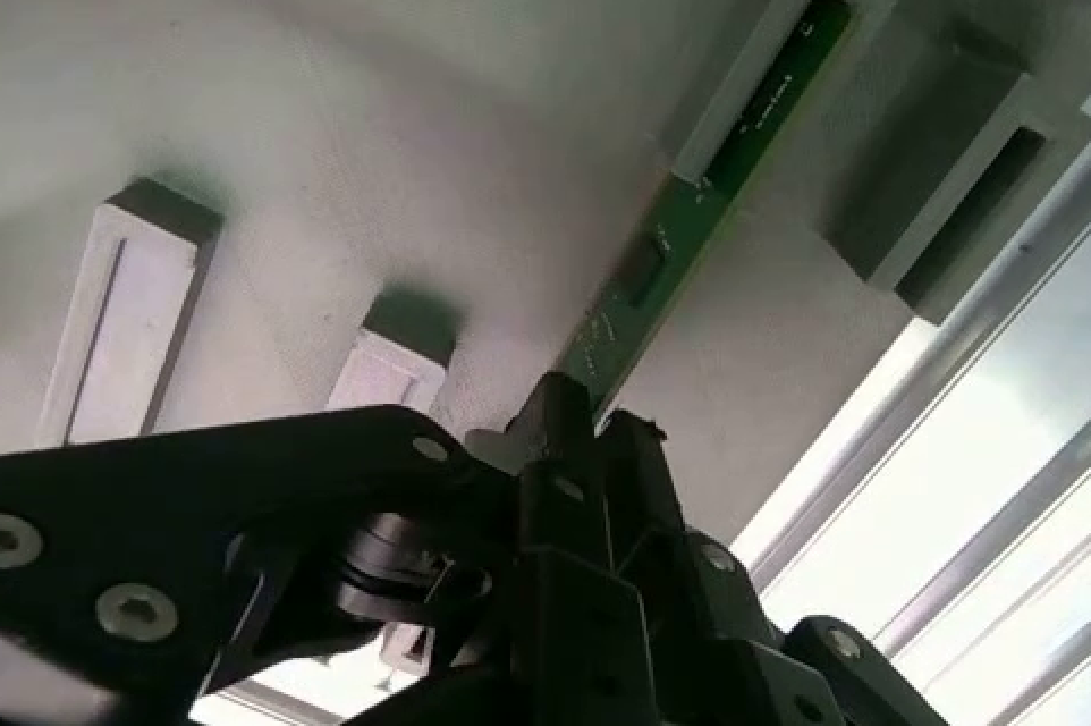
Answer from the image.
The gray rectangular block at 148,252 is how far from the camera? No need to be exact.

around 15 centimetres

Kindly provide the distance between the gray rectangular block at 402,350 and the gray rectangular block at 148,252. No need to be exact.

around 5 centimetres

